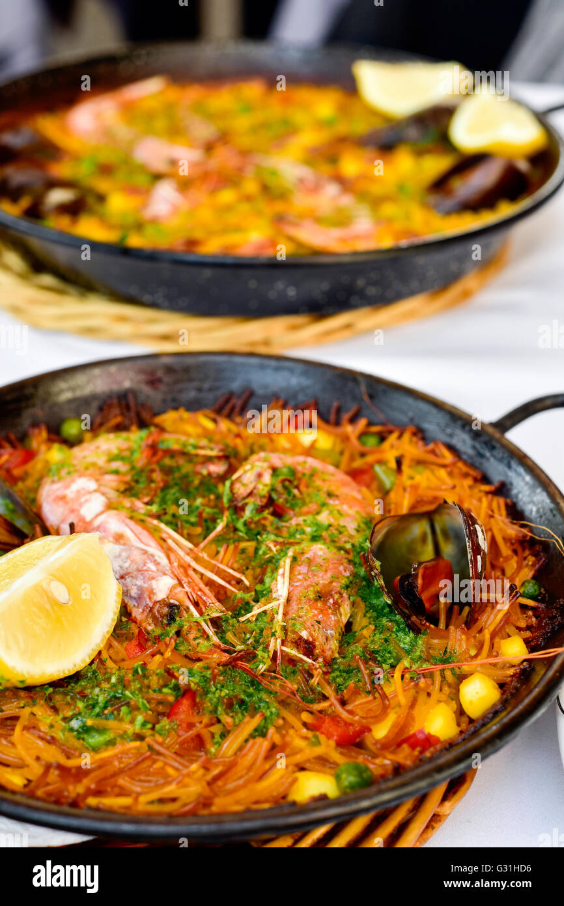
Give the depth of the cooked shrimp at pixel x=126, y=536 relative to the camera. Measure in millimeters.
692 mm.
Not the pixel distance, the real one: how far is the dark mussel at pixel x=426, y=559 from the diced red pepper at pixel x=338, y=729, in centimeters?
9.4 cm.
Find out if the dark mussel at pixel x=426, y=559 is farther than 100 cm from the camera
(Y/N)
N.
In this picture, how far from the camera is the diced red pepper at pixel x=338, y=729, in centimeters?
61.4 cm.
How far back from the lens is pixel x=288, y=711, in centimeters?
62.3 cm.
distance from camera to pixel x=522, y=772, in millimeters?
650 mm.
